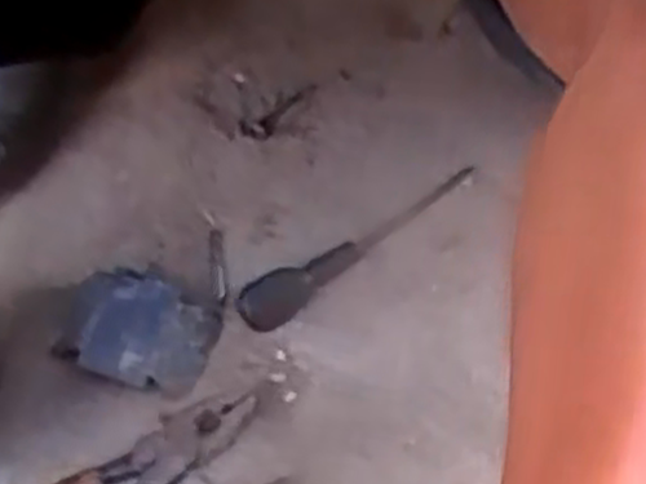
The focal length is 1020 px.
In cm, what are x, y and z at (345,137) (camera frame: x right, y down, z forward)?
(1.5, -6.9, 66.9)

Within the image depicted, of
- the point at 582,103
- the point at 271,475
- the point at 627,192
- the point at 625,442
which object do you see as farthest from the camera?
the point at 271,475

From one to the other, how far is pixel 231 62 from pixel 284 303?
0.172 meters

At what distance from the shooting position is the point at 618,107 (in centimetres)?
30.1

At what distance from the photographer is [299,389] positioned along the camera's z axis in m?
0.593

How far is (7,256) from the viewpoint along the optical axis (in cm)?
62.4

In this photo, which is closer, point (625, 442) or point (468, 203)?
point (625, 442)

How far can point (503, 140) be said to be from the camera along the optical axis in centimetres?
67.1

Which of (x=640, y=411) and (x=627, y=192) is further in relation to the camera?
(x=627, y=192)

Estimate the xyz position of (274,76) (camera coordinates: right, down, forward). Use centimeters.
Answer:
(-3.2, -10.8, 66.9)

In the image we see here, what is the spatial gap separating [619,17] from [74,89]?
40.7cm

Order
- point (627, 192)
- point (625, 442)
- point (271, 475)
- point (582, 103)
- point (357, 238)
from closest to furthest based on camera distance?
point (625, 442) < point (627, 192) < point (582, 103) < point (271, 475) < point (357, 238)

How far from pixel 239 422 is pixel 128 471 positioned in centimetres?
6.6

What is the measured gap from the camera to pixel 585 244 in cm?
28.4

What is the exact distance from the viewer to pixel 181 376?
1.944 ft

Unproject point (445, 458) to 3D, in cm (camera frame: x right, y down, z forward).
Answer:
(7.2, 12.8, 59.8)

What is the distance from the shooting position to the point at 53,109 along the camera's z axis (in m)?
0.632

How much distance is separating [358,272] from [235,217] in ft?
0.279

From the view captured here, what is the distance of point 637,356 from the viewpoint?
0.250 meters

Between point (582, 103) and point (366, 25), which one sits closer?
point (582, 103)

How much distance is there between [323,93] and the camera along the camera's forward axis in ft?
2.205

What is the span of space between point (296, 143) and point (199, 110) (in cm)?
6.8

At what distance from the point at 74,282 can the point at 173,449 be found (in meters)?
0.126
